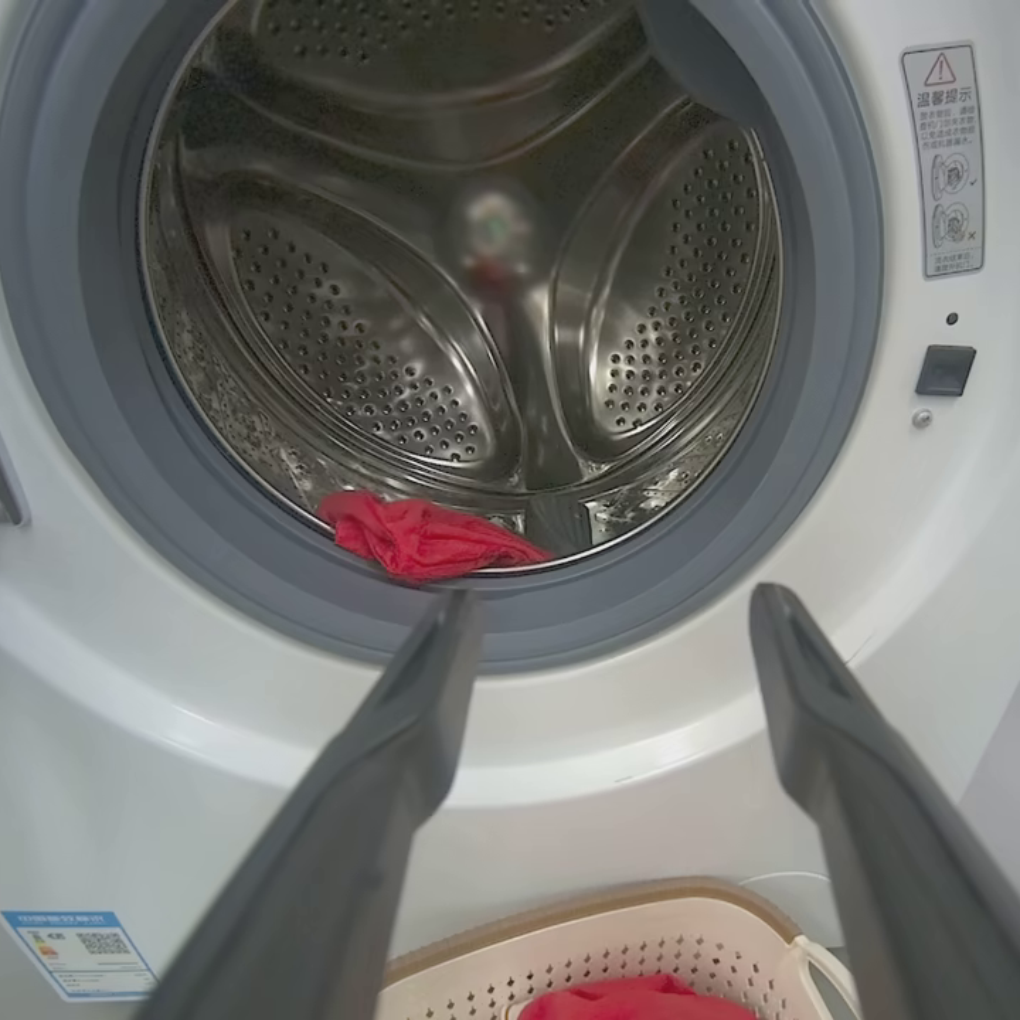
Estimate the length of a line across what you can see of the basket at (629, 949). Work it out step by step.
Real size ≈ 23.7 cm
Edges: (420, 949), (825, 949)
Size in the image = 825 − 420 = 405 px
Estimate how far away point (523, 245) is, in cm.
58.1
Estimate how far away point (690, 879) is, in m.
0.440
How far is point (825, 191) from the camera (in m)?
0.255
